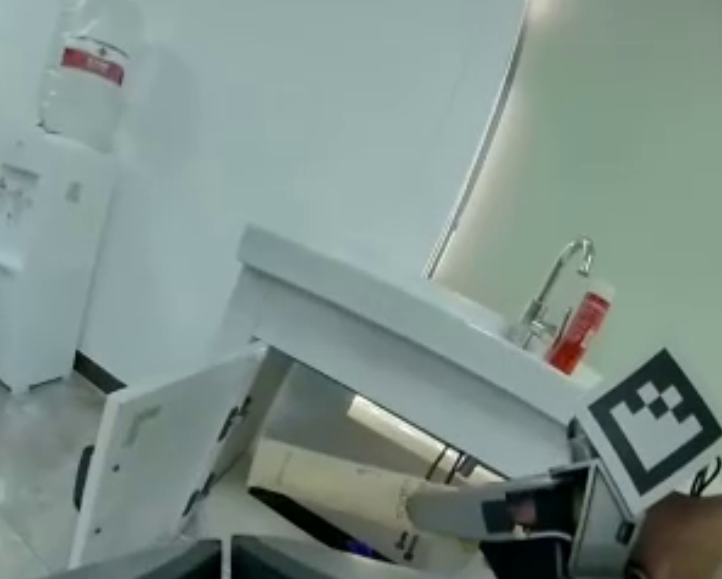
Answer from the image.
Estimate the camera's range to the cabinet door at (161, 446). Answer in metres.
About 0.315 metres.
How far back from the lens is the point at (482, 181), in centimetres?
About 111.3 centimetres.
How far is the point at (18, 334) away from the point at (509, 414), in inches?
About 51.5 inches.
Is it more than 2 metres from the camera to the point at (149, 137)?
No.
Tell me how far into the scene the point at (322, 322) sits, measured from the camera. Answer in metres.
About 0.488 metres.
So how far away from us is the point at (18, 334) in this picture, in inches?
About 32.3 inches.
